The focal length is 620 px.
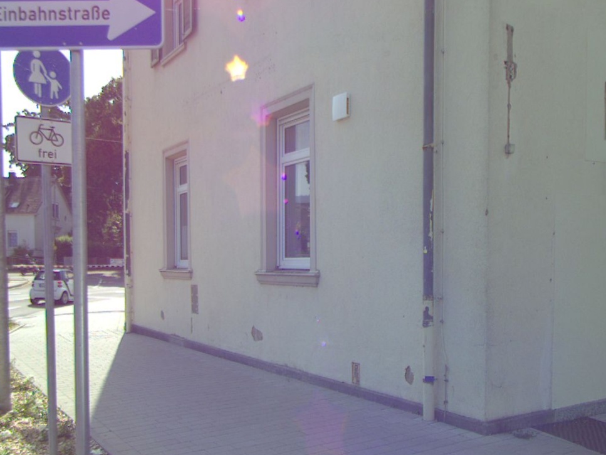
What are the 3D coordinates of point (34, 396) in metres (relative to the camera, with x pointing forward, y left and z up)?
(7.07, 3.12, -1.88)

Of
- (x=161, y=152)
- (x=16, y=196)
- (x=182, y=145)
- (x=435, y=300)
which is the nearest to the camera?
(x=435, y=300)

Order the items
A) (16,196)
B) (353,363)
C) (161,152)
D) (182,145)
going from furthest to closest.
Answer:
(16,196), (161,152), (182,145), (353,363)

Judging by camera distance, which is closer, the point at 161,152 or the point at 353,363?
the point at 353,363

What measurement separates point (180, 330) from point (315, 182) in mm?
5227

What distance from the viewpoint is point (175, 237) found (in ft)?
41.5

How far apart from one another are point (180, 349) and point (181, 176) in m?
3.71

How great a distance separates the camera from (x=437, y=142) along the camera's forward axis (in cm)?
608

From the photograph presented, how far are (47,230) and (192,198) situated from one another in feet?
205

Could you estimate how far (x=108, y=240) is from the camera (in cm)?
7645

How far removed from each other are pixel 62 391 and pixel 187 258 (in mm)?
4225

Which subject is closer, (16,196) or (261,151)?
(261,151)

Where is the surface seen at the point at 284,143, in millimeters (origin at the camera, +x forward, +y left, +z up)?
(9217, 271, 1175)

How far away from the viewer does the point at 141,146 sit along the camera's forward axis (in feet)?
44.6

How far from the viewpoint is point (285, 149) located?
9.24 m

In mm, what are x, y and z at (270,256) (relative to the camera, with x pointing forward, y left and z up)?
(9044, 483, -411)

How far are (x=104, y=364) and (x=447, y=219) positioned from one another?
6.20 m

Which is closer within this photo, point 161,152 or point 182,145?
point 182,145

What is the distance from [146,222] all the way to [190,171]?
259 centimetres

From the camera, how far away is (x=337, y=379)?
7.33 m

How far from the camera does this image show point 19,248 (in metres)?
60.5

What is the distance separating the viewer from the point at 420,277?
6.07 m

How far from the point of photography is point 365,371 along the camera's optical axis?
6.87m
